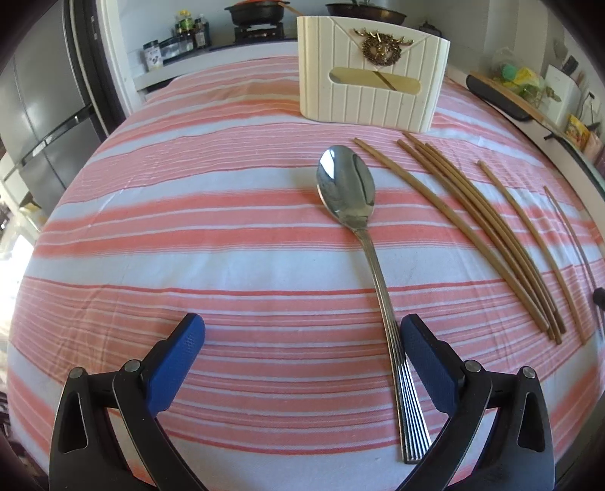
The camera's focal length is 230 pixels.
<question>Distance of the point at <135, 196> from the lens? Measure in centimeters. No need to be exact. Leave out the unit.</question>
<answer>17</answer>
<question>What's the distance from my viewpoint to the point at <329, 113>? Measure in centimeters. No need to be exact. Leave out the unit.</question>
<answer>22</answer>
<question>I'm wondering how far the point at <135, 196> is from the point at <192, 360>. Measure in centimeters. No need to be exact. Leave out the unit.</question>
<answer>16</answer>
